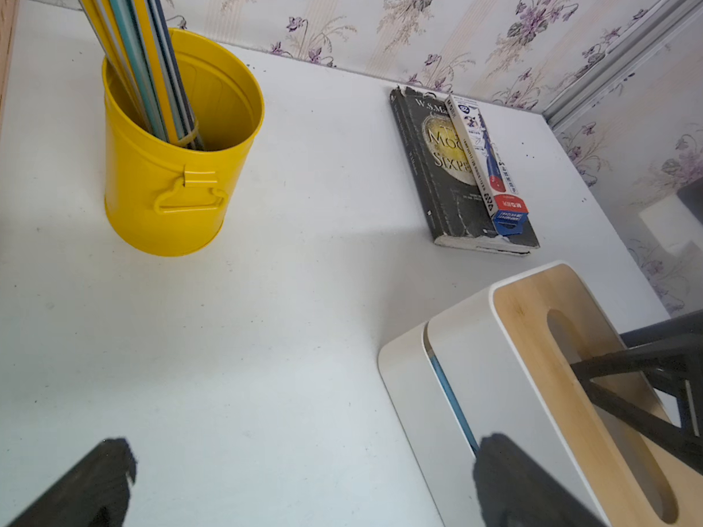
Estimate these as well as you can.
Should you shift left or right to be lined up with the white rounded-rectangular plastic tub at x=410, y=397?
Right.
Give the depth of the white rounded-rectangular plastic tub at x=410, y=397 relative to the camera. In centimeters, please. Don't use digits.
Twenty-nine centimetres.
